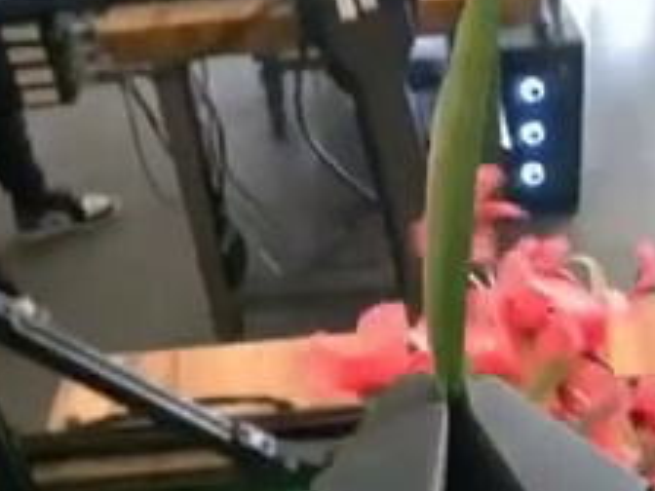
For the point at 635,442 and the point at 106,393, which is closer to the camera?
the point at 635,442

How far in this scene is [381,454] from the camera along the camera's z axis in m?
0.082

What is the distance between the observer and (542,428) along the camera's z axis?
8.8 cm

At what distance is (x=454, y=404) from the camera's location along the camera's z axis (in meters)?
0.096

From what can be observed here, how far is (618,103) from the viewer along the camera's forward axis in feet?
9.760

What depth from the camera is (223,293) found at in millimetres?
1961

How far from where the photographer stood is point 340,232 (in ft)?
7.531

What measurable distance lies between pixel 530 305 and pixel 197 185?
58.93 inches

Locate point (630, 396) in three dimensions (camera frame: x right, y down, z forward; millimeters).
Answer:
(114, 57, 351)

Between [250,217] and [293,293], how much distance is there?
33.6 cm

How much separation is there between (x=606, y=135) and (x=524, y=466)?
9.459 feet

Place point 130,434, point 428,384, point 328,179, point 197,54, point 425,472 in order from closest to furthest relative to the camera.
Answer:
point 425,472, point 428,384, point 130,434, point 197,54, point 328,179

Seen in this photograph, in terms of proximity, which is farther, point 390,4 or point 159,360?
point 159,360

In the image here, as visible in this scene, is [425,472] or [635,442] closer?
[425,472]

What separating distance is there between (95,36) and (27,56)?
7.64 inches

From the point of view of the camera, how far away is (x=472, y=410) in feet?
0.305

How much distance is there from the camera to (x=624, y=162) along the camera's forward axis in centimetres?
270.0

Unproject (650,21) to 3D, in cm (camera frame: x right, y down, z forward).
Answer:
(118.0, -81.4, 340.9)

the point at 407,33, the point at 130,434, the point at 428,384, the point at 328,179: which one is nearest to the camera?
the point at 428,384

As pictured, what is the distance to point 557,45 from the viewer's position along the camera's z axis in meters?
2.221

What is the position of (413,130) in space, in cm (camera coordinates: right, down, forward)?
(6.6, -8.6, 71.2)

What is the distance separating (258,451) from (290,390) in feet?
0.376

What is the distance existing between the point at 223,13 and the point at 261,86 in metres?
1.319
